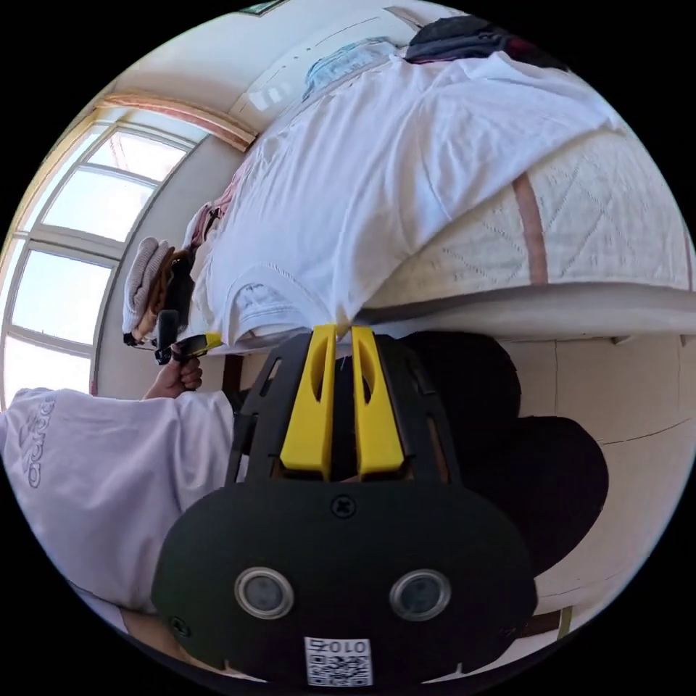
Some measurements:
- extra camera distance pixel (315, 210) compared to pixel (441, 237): 1.9 inches
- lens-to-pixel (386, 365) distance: 3.6 inches
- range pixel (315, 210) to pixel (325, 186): 1.1 inches
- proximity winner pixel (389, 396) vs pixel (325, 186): Pixel (389, 396)
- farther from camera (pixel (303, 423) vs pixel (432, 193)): Pixel (432, 193)
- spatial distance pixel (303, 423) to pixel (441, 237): 5.5 inches
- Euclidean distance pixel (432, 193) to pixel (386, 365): 4.2 inches
